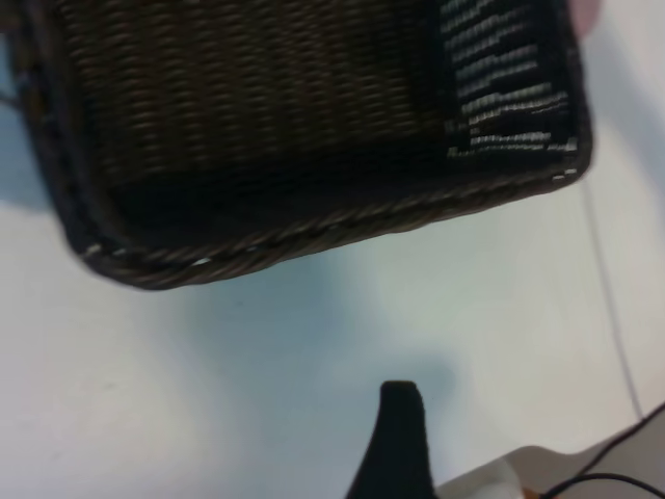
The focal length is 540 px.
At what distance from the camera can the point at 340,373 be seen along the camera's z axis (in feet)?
1.25

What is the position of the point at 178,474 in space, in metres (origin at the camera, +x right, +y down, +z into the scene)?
(-0.097, 0.142, 0.324)

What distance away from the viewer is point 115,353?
1.018 ft

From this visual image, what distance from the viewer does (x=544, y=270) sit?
1.610ft

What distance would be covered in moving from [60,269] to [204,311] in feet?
0.28

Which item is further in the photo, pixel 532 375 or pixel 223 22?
pixel 532 375

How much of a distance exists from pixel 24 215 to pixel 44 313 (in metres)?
0.05

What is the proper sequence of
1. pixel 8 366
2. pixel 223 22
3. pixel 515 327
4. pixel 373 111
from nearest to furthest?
1. pixel 8 366
2. pixel 223 22
3. pixel 373 111
4. pixel 515 327

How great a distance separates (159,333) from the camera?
32.3cm

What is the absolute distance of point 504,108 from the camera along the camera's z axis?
36.9 cm

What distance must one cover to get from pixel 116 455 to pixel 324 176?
21.1 centimetres

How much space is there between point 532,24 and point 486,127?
0.07 m

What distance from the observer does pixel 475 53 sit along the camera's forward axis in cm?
37.8

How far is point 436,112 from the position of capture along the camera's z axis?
41.0cm

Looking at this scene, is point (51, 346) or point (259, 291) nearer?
point (51, 346)

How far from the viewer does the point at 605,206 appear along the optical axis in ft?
1.76

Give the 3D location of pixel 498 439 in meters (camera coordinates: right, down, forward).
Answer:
(0.132, 0.169, 0.453)

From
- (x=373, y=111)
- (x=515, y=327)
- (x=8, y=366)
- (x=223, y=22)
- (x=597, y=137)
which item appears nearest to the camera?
(x=8, y=366)

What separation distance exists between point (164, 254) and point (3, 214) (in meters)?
0.12

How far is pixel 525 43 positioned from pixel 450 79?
6.2 centimetres

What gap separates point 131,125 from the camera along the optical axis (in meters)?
0.31

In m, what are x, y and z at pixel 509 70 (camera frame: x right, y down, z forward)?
(0.113, -0.111, 0.361)

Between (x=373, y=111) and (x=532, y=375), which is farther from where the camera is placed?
(x=532, y=375)
